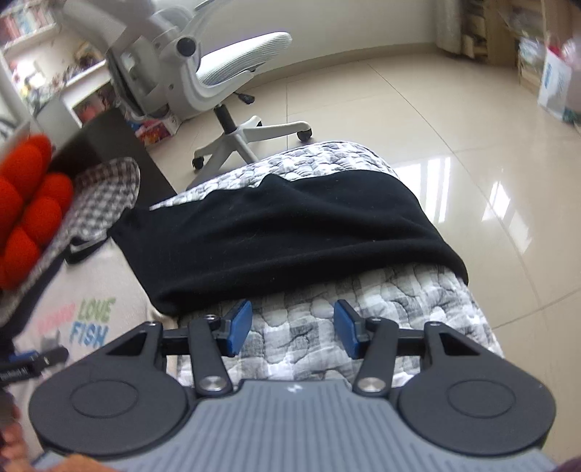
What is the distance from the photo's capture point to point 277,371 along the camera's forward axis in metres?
0.15

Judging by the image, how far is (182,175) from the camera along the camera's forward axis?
1268 millimetres

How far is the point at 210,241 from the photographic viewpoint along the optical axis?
0.749 ft

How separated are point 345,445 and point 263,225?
0.620ft

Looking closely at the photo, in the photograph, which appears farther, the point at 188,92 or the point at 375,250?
the point at 188,92

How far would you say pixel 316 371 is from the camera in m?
0.14

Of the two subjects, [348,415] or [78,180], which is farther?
[78,180]

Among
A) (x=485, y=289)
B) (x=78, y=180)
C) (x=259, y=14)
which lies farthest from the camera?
(x=259, y=14)

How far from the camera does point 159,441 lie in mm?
37

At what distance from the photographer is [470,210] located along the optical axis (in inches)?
25.26

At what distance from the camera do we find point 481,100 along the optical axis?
958mm

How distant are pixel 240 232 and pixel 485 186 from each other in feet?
2.62

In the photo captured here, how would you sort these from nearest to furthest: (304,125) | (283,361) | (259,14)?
(283,361)
(304,125)
(259,14)

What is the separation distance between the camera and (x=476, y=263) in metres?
0.55

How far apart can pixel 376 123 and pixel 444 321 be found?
3.528ft

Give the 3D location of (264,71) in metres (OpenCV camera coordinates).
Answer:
(-0.203, -1.270, 1.728)

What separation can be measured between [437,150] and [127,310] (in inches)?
39.08

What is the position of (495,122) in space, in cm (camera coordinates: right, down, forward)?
(87.9, -51.2, 83.2)

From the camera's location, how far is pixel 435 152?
2.697 feet

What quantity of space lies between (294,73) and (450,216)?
65.33 inches

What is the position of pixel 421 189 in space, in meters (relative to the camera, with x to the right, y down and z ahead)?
(0.391, -0.156, 0.743)

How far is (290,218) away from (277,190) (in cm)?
3.6

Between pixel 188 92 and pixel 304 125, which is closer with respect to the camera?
pixel 188 92
